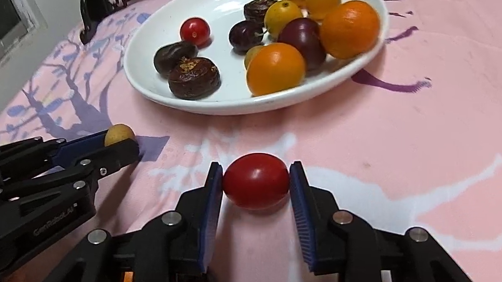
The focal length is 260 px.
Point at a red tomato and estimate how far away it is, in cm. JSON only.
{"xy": [256, 180], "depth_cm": 11.7}
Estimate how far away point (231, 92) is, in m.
0.198
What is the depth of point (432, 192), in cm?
11.8
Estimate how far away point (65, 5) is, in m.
0.995
